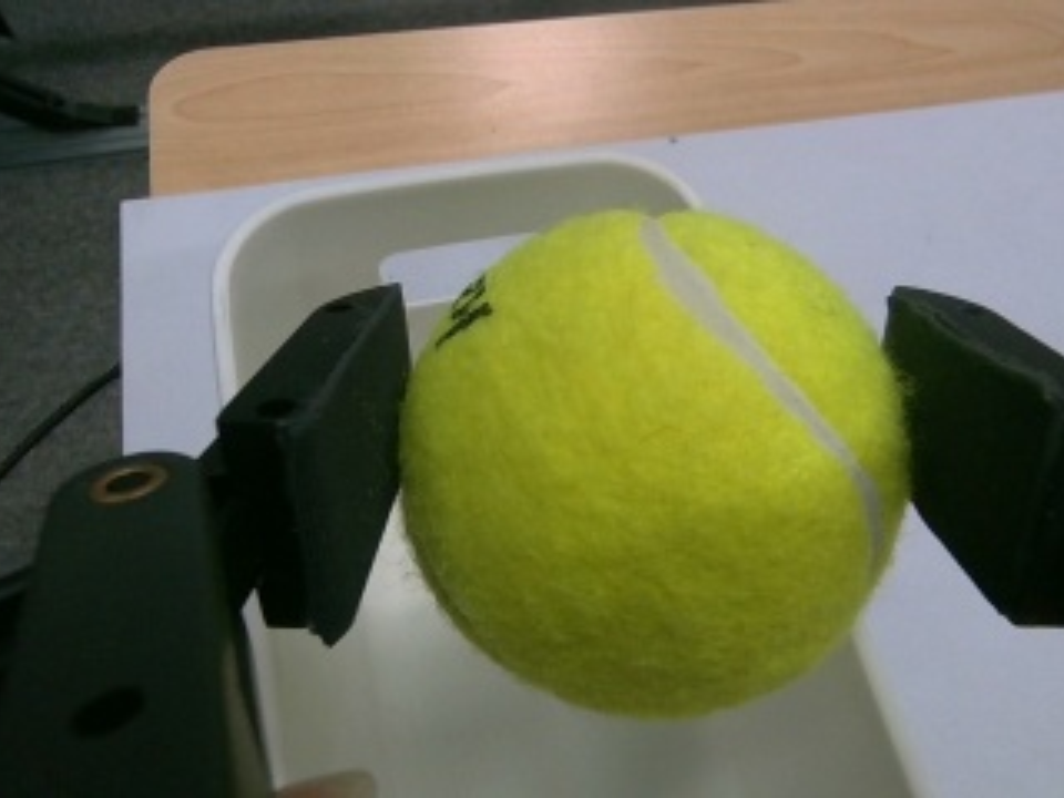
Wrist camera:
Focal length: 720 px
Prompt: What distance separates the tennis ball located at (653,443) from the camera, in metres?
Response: 0.066 m

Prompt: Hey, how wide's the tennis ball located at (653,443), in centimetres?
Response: 5.7 cm

